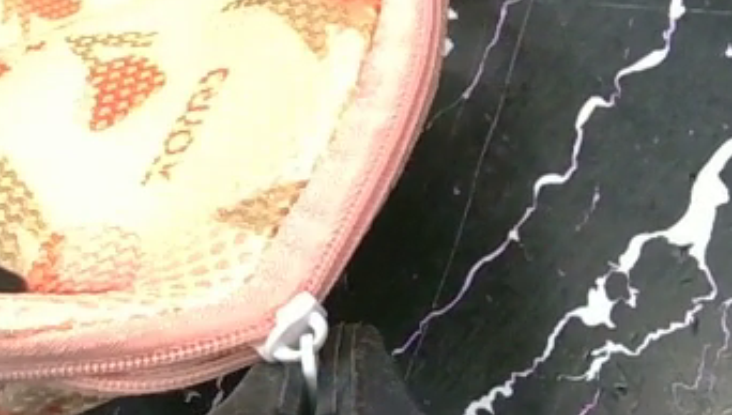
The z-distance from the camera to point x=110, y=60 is 0.170 metres.
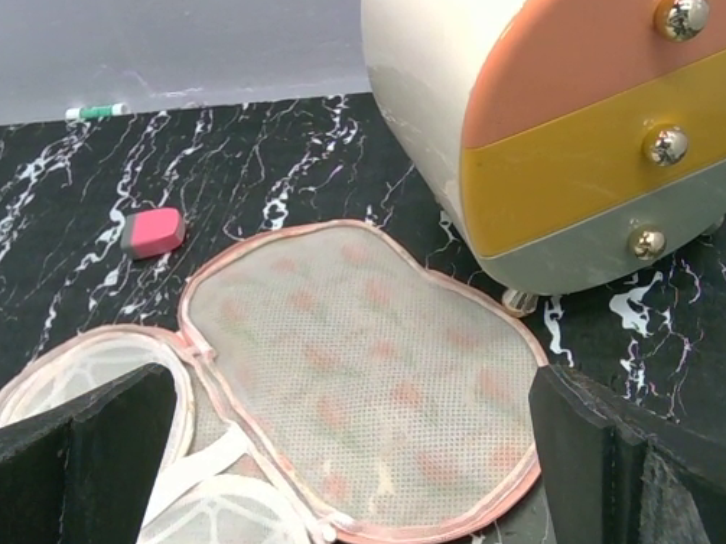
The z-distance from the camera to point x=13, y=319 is 0.568 metres.
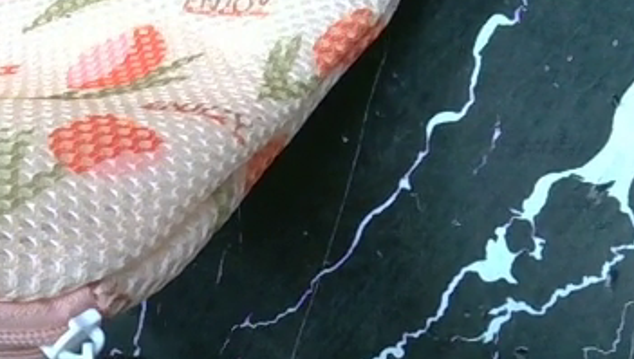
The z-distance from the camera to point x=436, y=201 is 0.191 metres.
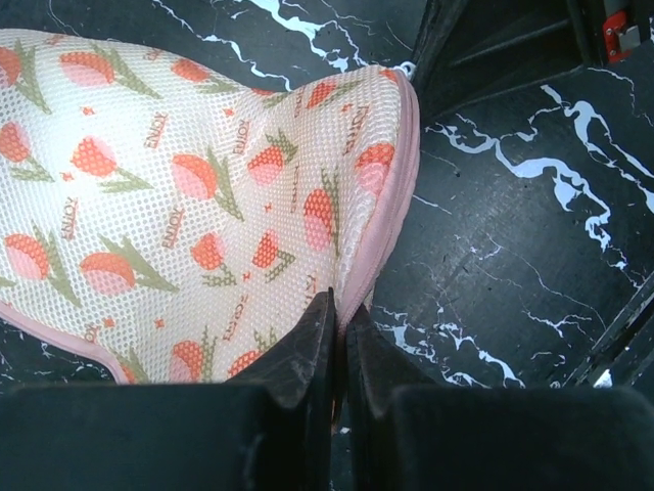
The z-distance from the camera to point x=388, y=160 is 0.131 metres.
